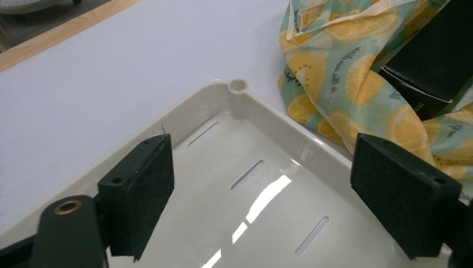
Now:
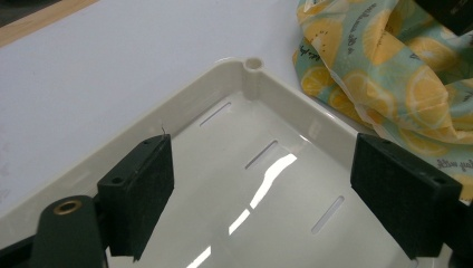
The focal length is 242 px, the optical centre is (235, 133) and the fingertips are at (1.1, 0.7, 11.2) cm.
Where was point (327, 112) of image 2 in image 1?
[315, 137]
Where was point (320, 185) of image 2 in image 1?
[306, 205]
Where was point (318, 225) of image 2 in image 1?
[303, 245]
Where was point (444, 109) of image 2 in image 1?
[425, 152]
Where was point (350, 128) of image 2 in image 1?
[339, 155]
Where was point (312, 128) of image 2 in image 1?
[300, 150]
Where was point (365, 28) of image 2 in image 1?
[348, 70]
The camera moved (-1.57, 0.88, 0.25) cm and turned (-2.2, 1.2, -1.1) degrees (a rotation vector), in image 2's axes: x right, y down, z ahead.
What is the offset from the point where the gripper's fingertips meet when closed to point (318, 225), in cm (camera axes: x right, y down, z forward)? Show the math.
Same point in image 1: (303, 245)
Lens distortion: small
Corrected for the turn = (303, 245) rotated by (2.2, -1.2, 1.1) degrees = (294, 235)
Parallax in x = 294 − 318 = -24 px
Pixels from centre = 294 − 235 = 59 px
Depth = (focal length × move right − pixels from centre × move ahead) / parallax = (242 × (-1.57) − 59 × 0.25) / (-24) = (-379.94 − 14.75) / (-24) = -394.69 / (-24) = 16.4 cm
Right of the camera = (x − centre x) × depth / focal length = (318 − 235) × 16.4 / 242 = 5.6 cm
Down from the camera = (y − centre y) × depth / focal length = (225 − 133) × 16.4 / 242 = 6.2 cm
Offset = (right, down, depth) − fingertips = (5.6, 6.2, 16.4) − (1.1, 0.7, 11.2) = (4.5, 5.5, 5.2) cm
Would the fingertips close on that exact spot? no
